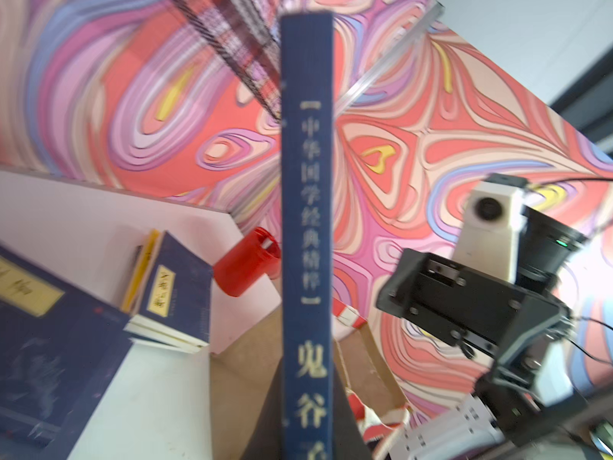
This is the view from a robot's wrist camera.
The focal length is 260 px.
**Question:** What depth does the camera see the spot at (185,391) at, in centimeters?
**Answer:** Approximately 41.6 cm

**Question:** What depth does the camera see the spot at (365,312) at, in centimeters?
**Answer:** Approximately 84.3 cm

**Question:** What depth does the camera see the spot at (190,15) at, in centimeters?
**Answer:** Approximately 43.8 cm

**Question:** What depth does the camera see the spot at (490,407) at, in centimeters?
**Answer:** Approximately 46.3 cm

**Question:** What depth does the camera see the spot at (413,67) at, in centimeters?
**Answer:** Approximately 84.4 cm

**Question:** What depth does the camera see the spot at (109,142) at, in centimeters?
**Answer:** Approximately 51.5 cm

